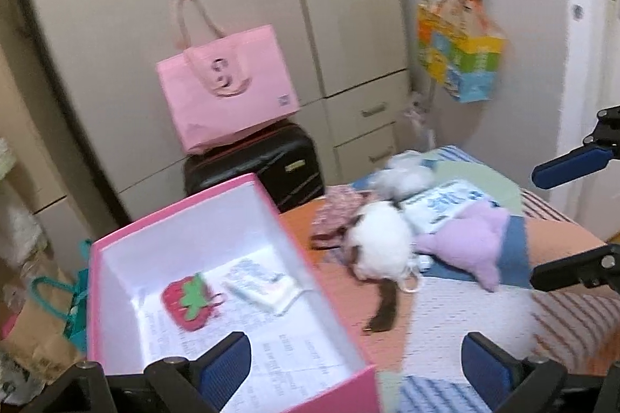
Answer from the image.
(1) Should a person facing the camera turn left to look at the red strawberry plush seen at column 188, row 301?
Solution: no
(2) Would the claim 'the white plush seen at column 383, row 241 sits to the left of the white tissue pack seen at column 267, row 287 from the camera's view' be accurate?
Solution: no
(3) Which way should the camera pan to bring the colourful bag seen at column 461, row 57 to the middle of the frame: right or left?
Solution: right
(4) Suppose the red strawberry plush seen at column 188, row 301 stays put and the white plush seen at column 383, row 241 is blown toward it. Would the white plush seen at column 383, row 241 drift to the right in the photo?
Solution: no
